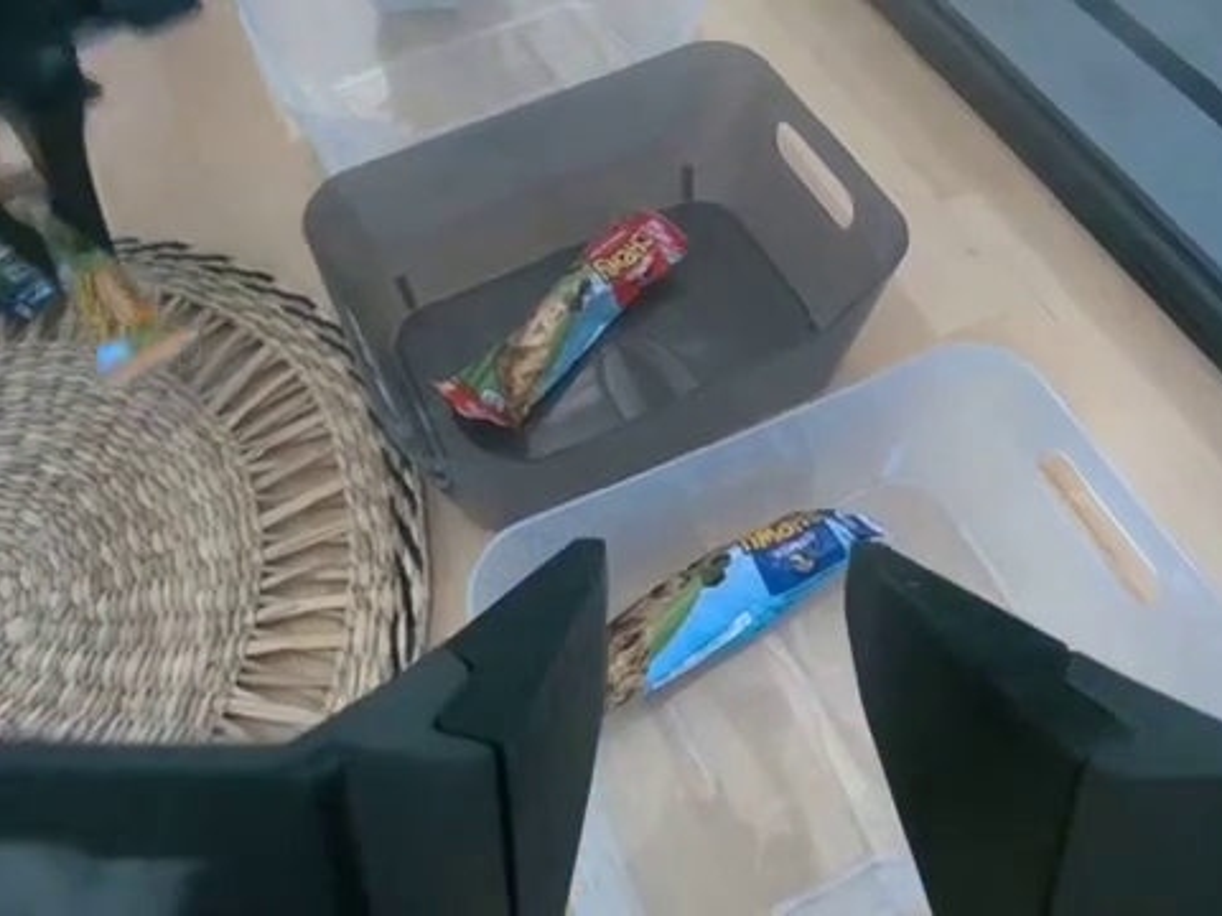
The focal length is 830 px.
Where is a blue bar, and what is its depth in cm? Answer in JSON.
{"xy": [737, 583], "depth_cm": 29.5}
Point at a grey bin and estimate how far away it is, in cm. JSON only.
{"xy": [851, 232], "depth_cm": 33.1}
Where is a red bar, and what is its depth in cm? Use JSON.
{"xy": [574, 314], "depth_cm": 35.5}
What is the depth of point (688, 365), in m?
0.36
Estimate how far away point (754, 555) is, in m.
0.30
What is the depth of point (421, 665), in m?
0.07
